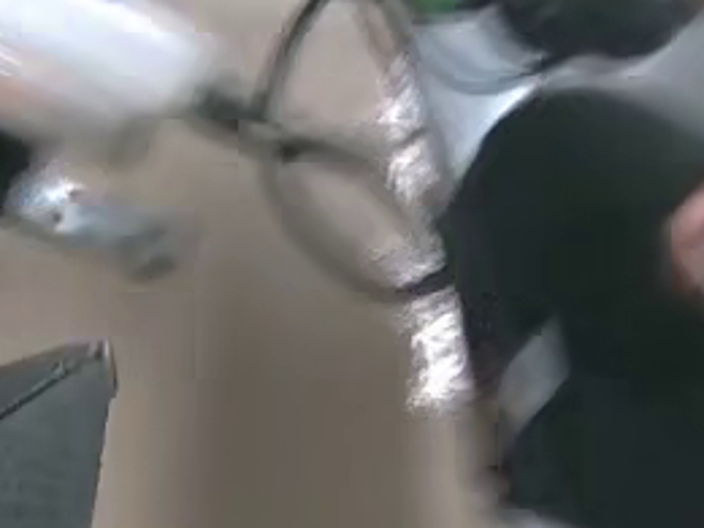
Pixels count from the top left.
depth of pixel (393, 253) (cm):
39
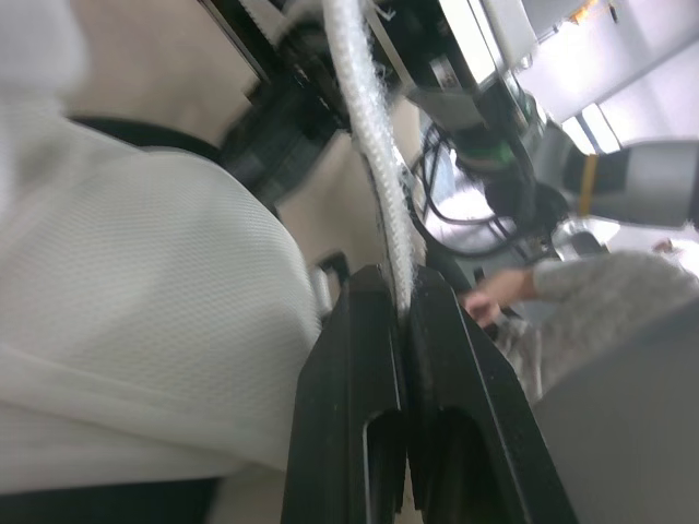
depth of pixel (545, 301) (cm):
94
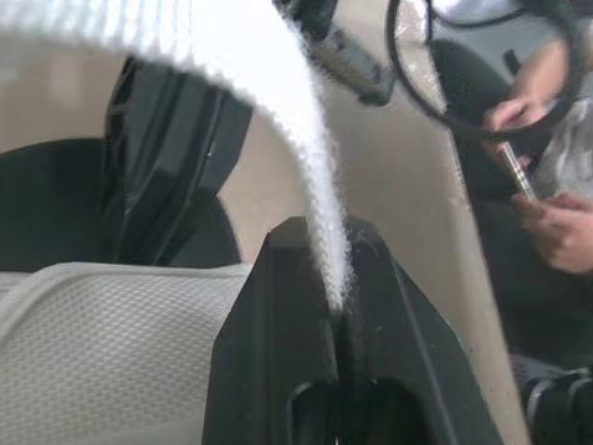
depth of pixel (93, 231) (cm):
13
